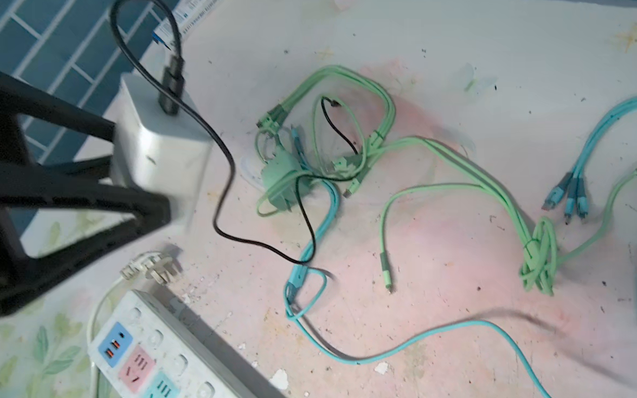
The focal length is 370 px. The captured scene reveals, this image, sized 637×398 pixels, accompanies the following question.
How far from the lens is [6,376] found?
0.485 metres

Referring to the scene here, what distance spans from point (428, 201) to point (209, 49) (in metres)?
0.420

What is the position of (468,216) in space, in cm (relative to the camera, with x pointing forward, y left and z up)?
(32.8, -14.1, -1.6)

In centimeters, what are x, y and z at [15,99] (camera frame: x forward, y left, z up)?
(20.3, 14.2, 4.2)

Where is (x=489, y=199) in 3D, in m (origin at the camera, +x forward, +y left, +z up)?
(0.326, -0.160, -0.001)

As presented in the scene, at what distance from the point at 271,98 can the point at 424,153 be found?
8.78 inches

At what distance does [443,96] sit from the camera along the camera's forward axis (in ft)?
1.304

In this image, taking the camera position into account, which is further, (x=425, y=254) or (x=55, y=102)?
(x=425, y=254)

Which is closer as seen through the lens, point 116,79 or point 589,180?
point 589,180

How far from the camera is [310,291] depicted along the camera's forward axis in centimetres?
36.0

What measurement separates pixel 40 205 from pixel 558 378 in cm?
32.5

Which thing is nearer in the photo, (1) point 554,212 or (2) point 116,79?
(1) point 554,212

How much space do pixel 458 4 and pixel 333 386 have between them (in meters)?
0.421

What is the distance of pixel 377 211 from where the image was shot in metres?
0.369

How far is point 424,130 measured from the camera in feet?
1.276

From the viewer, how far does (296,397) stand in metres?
0.320

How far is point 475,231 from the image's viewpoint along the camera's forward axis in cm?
31.9

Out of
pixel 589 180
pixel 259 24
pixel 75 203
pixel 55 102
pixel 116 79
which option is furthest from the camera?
pixel 116 79

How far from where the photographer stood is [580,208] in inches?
11.17

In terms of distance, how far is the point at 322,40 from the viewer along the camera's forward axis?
0.512 meters

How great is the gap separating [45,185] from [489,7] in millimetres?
446

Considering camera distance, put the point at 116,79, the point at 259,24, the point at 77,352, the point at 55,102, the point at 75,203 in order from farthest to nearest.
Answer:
the point at 116,79 > the point at 259,24 > the point at 77,352 > the point at 55,102 > the point at 75,203

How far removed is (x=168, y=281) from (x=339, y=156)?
239 millimetres
